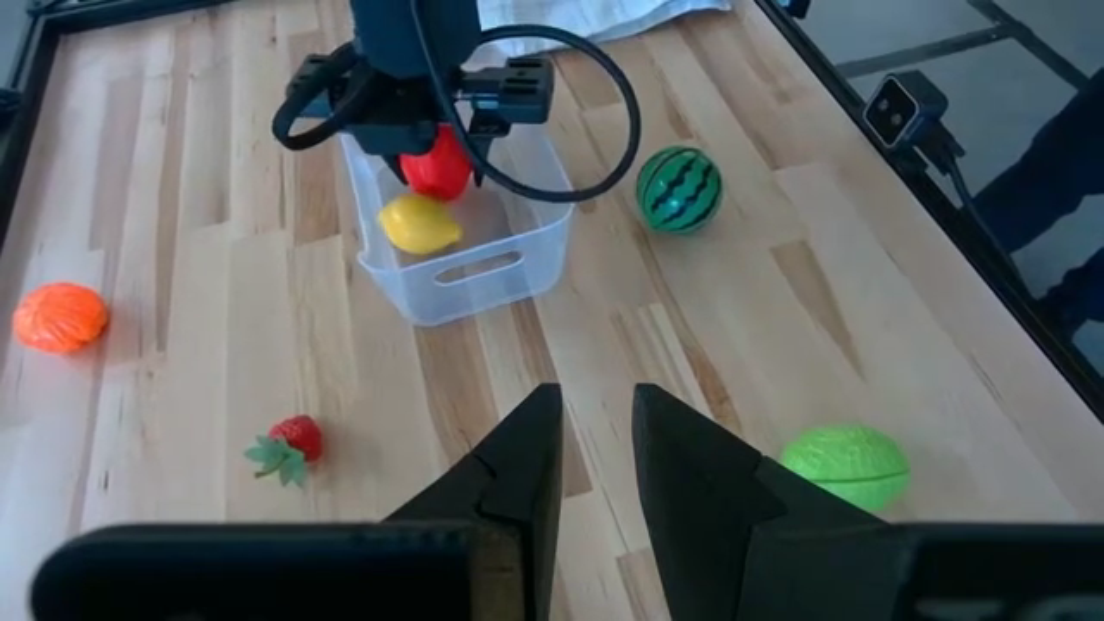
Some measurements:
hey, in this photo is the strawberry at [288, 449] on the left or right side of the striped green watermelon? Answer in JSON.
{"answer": "left"}
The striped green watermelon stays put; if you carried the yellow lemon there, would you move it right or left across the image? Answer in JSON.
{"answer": "right"}
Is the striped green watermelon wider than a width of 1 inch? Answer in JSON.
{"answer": true}
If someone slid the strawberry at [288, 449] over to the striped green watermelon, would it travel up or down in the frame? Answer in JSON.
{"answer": "up"}
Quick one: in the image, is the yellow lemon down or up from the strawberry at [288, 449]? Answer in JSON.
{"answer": "up"}
